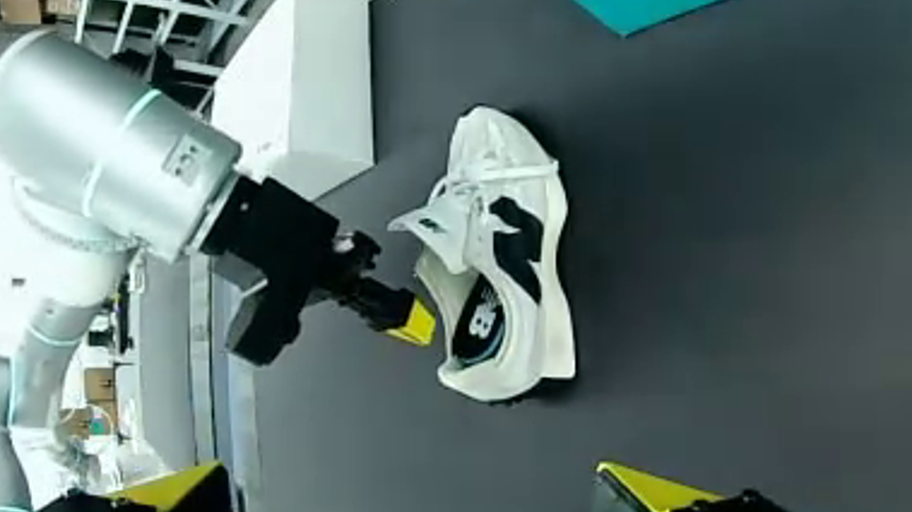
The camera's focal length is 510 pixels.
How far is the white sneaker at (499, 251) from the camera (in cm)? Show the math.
Actual size ~ 13.9 cm
Opposite edges: (419, 278), (561, 231)
Apparent size = sqrt((561 - 419)**2 + (278 - 231)**2) = 150 px
Depth = focal length * actual size / apparent size = 510 * 13.9 / 150 = 47.3 cm
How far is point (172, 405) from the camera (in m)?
1.726
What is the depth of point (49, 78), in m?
0.236
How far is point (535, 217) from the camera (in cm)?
44.9
